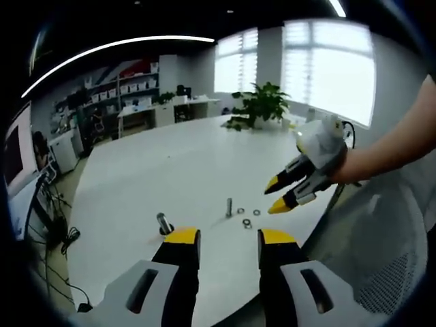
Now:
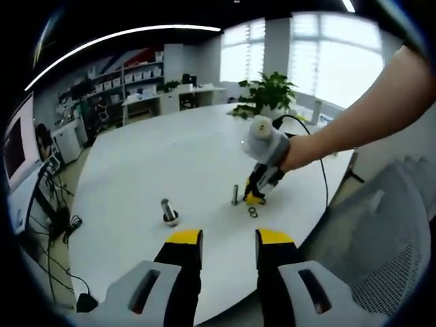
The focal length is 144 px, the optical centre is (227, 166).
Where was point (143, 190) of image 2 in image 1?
[139, 203]
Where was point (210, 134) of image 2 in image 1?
[205, 147]
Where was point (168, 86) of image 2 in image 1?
[163, 98]
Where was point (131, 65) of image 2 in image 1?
[126, 76]
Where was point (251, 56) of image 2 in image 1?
[244, 66]
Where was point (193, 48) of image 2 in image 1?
[187, 59]
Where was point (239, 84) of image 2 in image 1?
[232, 95]
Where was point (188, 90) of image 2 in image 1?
[183, 101]
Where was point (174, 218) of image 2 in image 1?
[170, 231]
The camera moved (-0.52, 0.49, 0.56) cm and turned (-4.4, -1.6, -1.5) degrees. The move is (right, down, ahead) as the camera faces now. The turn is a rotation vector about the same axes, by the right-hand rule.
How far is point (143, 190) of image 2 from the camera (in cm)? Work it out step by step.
In image 1: (139, 203)
Lens distortion: too large to triangulate
Estimated depth ≈ 36.7 cm
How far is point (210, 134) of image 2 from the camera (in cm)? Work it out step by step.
In image 1: (205, 147)
Lens distortion: small
Corrected for the turn = (205, 147) rotated by (4.4, 1.6, 1.5) degrees = (209, 135)
Parallax in x = 209 − 210 = -1 px, too small to triangulate
Estimated depth ≈ 69.9 cm
